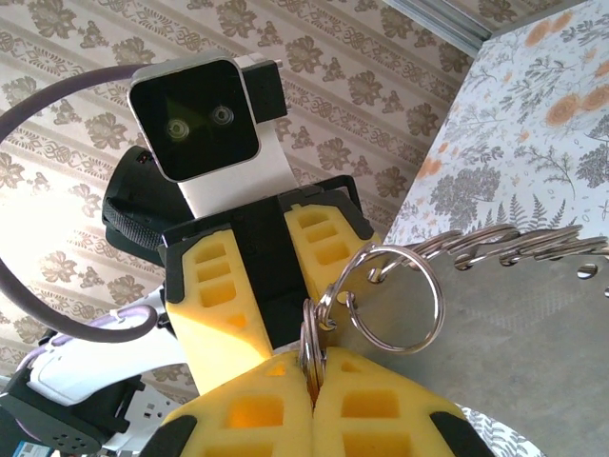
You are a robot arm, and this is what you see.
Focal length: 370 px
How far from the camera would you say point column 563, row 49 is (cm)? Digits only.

48.1

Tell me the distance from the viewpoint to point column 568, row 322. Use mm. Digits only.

106

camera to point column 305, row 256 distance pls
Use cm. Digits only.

11.9

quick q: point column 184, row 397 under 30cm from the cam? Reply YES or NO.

NO

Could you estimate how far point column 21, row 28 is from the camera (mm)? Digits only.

617

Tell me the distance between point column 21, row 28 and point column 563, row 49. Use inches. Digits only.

32.8

